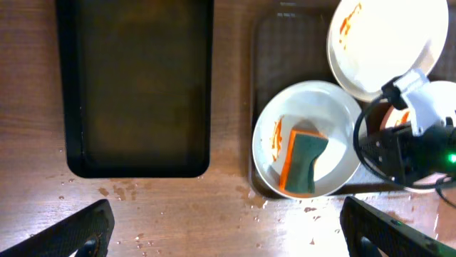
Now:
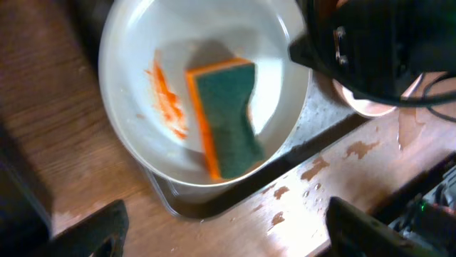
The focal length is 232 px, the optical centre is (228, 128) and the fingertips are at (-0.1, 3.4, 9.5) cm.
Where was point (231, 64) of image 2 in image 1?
[315, 135]
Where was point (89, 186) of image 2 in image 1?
[219, 158]
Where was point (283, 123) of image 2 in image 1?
[333, 181]
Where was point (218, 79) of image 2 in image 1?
[305, 139]
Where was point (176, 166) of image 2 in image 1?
[263, 172]
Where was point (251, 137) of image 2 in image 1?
[310, 177]
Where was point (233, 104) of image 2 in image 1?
[309, 154]
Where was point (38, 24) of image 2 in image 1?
[236, 81]
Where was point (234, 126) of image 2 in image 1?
[304, 166]
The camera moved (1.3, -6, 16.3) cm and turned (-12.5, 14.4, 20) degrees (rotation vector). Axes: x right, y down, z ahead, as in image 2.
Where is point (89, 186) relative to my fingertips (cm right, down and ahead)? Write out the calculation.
Match in image 1: (219, 158)
Lens distortion: small
Corrected for the turn = (219, 158) rotated by (12.5, -14.4, -20) degrees = (162, 120)
Disparity in x = 162 - 89 = 73 px
Pixels from centre = 162 - 228 = -66 px
Depth = (focal length × move right - pixels from centre × move ahead) / disparity = (232 × 1.3 - (-66) × 16.3) / 73 = (301.6 - (-1075.8)) / 73 = 1377.4 / 73 = 18.9 cm
Right of the camera ≈ -11.5 cm
Down from the camera ≈ 4.8 cm
From the fingertips = (right, down, depth) - fingertips = (-11.5, 4.8, 18.9) - (-0.1, 3.4, 9.5) = (-11.4, 1.4, 9.4) cm
Between the fingers? no
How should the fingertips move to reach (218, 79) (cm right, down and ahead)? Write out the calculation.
Match in image 1: (305, 139)
Lens distortion: too large to triangulate
Depth by eye ≈ 18.9 cm
Right of the camera = (x - centre x) × depth / focal length = (218 - 228) × 18.9 / 232 = -0.8 cm
Down from the camera = (y - centre y) × depth / focal length = (79 - 128) × 18.9 / 232 = -4.0 cm
From the fingertips = (right, down, depth) - fingertips = (-0.8, -4.0, 18.9) - (-0.1, 3.4, 9.5) = (-0.7, -7.4, 9.4) cm
Between the fingers? no
